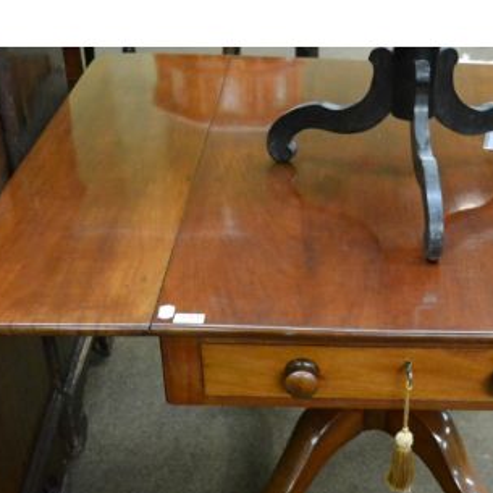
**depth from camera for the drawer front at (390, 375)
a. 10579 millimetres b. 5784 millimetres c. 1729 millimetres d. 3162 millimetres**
c

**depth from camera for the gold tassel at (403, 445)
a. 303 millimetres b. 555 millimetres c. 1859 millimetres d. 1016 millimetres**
c

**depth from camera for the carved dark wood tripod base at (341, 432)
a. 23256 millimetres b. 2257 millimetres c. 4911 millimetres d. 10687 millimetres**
b

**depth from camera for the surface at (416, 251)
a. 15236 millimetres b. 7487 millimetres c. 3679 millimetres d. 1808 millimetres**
d

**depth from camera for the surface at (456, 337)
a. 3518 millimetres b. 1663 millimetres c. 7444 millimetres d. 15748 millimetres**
b

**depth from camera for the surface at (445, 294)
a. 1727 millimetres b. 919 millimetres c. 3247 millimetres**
a

